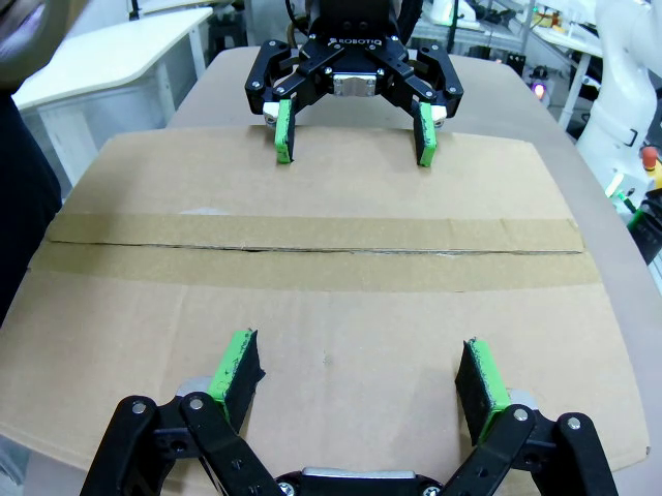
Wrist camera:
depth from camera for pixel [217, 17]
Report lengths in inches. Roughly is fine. Around 89 inches.
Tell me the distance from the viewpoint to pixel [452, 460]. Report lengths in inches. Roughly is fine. 4 inches, roughly.
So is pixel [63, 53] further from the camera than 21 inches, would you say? Yes.
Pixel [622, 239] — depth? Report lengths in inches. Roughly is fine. About 13 inches from the camera.
